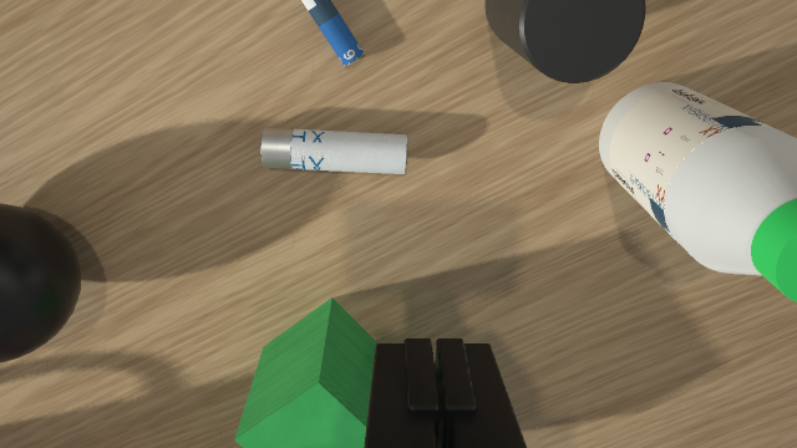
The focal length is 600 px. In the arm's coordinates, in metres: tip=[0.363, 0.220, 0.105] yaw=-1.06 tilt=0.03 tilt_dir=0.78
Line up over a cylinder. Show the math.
Cylinder: at (569, 34)
Spot straight below the gripper: (404, 123)
Gap right in the picture ≈ 0.050 m
Gap up in the picture ≈ 0.051 m
Picture right, in the arm's axes = (cos(yaw), sin(yaw)) = (cos(-1.06), sin(-1.06)) = (0.489, -0.872)
Picture up, in the arm's axes = (-sin(yaw), cos(yaw)) = (0.872, 0.489)
Move = gap right × picture right + gap up × picture up = 0.050 × (0.489, -0.872) + 0.051 × (0.872, 0.489) = (0.069, -0.019) m
New position = tip + move = (0.363, 0.220) + (0.069, -0.019) = (0.432, 0.201) m
Distance to move = √(0.069² + (-0.019)²) = 0.072 m
Lined up before moving (within 0.02 m)? 0.072 ≥ 0.02, so no
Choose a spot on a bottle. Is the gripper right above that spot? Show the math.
Bottle: at (709, 179)
Spot straight below the gripper: (404, 123)
Gap right in the picture ≈ 0.098 m
Gap up in the picture ≈ 0.008 m (measured in the arm's xy plane; from this camera angle, the point appears below the landing spot)
Picture right, in the arm's axes = (cos(yaw), sin(yaw)) = (cos(-1.06), sin(-1.06)) = (0.489, -0.872)
Picture up, in the arm's axes = (-sin(yaw), cos(yaw)) = (0.872, 0.489)
Move = gap right × picture right + gap up × picture up = 0.098 × (0.489, -0.872) + 0.008 × (0.872, 0.489) = (0.055, -0.082) m
New position = tip + move = (0.363, 0.220) + (0.055, -0.082) = (0.418, 0.138) m
Distance to move = √(0.055² + (-0.082)²) = 0.099 m
Lined up (within 0.02 m)? 0.099 ≥ 0.02, so no
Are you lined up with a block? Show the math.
Block: at (311, 385)
Spot straight below the gripper: (404, 123)
Gap right in the picture ≈ -0.039 m
Gap up in the picture ≈ -0.098 m
Picture right, in the arm's axes = (cos(yaw), sin(yaw)) = (cos(-1.06), sin(-1.06)) = (0.489, -0.872)
Picture up, in the arm's axes = (-sin(yaw), cos(yaw)) = (0.872, 0.489)
Move = gap right × picture right + gap up × picture up = -0.039 × (0.489, -0.872) + (-0.098) × (0.872, 0.489) = (-0.105, -0.014) m
New position = tip + move = (0.363, 0.220) + (-0.105, -0.014) = (0.258, 0.206) m
Distance to move = √((-0.105)² + (-0.014)²) = 0.106 m
Lined up (within 0.02 m)? 0.106 ≥ 0.02, so no
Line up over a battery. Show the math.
Battery: at (334, 151)
Spot straight below the gripper: (404, 123)
Gap right in the picture ≈ -0.031 m
Gap up in the picture ≈ -0.008 m
Picture right, in the arm's axes = (cos(yaw), sin(yaw)) = (cos(-1.06), sin(-1.06)) = (0.489, -0.872)
Picture up, in the arm's axes = (-sin(yaw), cos(yaw)) = (0.872, 0.489)
Move = gap right × picture right + gap up × picture up = -0.031 × (0.489, -0.872) + (-0.008) × (0.872, 0.489) = (-0.022, 0.023) m
New position = tip + move = (0.363, 0.220) + (-0.022, 0.023) = (0.341, 0.243) m
Distance to move = √((-0.022)² + 0.023²) = 0.032 m
Lined up before moving (within 0.02 m)? 0.032 ≥ 0.02, so no
